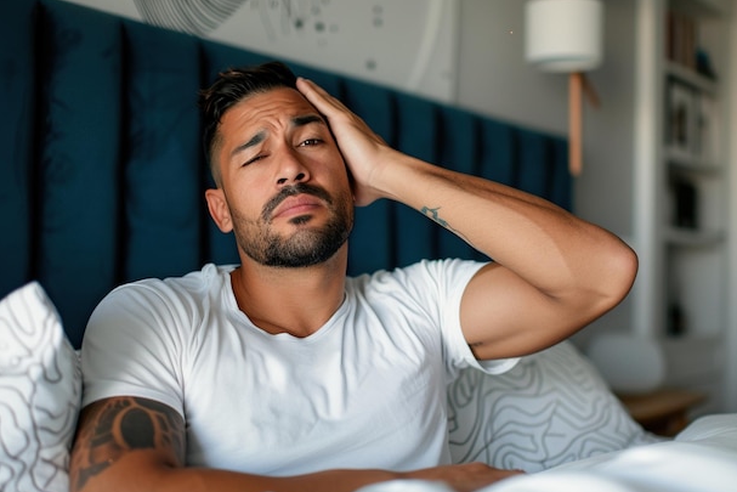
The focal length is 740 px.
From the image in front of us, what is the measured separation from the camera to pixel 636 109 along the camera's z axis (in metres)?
2.81

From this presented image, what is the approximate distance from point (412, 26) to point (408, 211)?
0.54m

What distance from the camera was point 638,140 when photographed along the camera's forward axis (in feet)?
9.09

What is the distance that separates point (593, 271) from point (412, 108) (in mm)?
794

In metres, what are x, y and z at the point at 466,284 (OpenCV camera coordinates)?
(0.16, 0.06, 1.18)

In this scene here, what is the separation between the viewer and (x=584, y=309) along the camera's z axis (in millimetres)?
1091

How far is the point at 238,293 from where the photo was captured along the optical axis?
1.11 metres

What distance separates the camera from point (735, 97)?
11.1ft

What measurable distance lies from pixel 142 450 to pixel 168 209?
1.81ft

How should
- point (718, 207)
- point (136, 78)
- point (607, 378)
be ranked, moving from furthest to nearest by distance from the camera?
1. point (718, 207)
2. point (607, 378)
3. point (136, 78)

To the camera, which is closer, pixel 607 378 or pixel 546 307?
pixel 546 307

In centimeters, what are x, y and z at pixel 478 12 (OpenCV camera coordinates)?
(32, -67, 214)

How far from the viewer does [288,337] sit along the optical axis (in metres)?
1.05

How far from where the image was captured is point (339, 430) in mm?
988

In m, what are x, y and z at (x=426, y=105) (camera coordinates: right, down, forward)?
(0.14, -0.34, 1.79)

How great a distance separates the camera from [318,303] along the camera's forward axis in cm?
112

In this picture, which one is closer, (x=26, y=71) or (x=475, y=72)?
(x=26, y=71)

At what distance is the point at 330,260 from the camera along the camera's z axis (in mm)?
1129

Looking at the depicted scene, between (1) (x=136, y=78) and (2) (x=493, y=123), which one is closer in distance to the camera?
(1) (x=136, y=78)

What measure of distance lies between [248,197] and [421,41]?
3.22ft

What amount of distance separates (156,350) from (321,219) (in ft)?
1.04

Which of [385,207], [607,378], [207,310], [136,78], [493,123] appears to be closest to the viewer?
[207,310]

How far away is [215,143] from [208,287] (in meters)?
0.25
